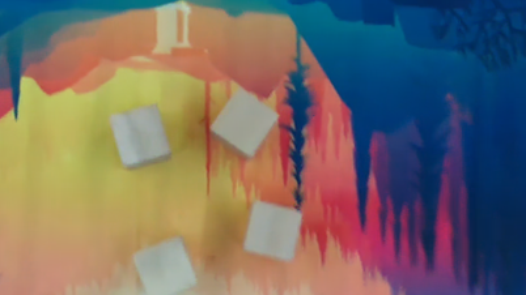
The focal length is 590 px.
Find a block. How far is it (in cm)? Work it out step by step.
Pixel: (274, 226)
Edges: (249, 225), (299, 237)
Apparent size = √((299 − 249)² + (237 − 225)²) = 51 px
True size ≈ 3.1 cm
Depth = focal length × true size / apparent size = 590 × 3.1 / 51 = 35.9 cm
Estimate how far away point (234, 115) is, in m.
0.35
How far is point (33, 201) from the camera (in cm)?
35.1
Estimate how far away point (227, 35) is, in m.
0.35
